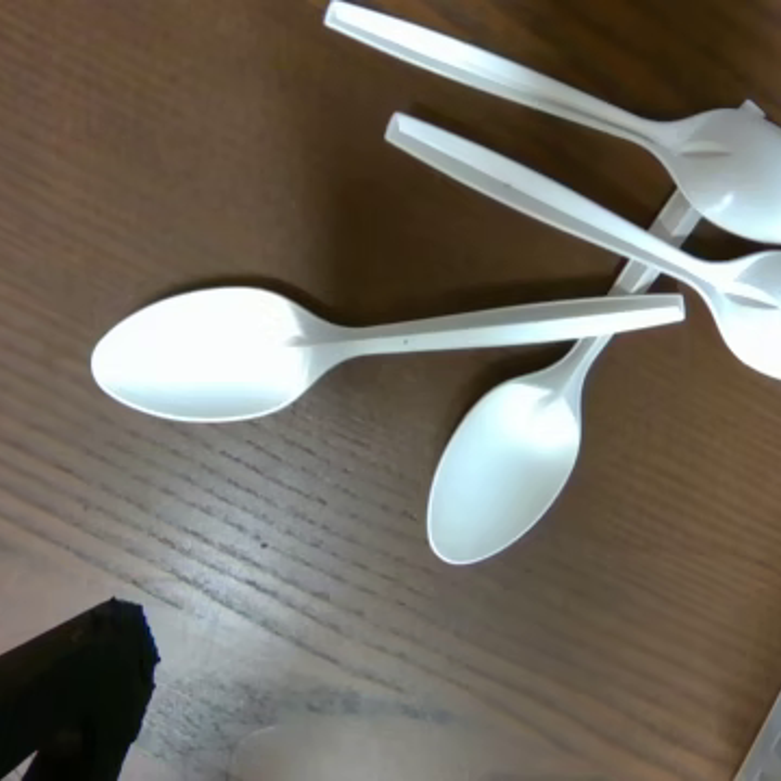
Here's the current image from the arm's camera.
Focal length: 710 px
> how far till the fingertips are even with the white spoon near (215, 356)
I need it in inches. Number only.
4.3
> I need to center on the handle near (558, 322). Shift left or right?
right
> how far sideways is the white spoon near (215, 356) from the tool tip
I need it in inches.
2.8 to the left
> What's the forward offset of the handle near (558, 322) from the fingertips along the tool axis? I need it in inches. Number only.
4.9
